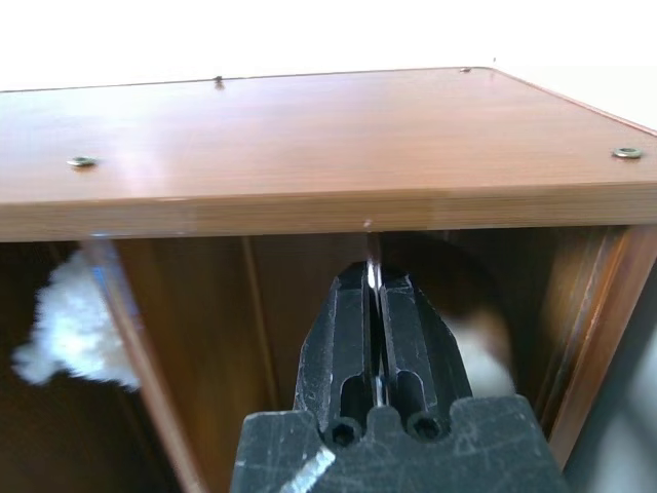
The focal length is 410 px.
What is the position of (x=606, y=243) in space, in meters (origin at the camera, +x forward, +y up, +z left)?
(0.141, 0.000, -0.100)

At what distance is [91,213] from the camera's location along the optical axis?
12.0 centimetres

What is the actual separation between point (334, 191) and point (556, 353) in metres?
0.13

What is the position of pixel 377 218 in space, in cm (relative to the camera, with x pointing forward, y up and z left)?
(11.0, 0.7, -1.5)

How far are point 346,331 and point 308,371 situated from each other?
0.01 m

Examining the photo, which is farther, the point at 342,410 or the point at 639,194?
the point at 639,194

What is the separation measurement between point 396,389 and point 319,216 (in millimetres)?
56

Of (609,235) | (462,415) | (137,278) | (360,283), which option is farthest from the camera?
(137,278)

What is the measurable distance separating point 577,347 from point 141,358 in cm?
19.6

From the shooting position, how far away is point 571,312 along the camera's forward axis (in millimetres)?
162

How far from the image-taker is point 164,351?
20.8cm

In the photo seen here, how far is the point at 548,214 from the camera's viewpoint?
0.370 feet

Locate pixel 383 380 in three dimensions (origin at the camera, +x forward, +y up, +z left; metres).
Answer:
(0.074, -0.025, -0.011)

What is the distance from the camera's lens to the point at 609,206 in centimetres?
11.2

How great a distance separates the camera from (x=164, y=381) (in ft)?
0.69

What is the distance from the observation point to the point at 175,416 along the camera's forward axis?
22.4 centimetres

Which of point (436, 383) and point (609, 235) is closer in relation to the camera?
point (436, 383)

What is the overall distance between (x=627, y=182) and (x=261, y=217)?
0.10 m

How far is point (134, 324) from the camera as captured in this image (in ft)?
0.61

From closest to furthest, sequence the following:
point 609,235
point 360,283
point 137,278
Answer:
1. point 360,283
2. point 609,235
3. point 137,278

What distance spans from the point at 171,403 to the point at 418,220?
0.595ft

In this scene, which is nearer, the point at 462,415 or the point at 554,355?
the point at 462,415

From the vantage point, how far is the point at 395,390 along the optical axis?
7.1cm
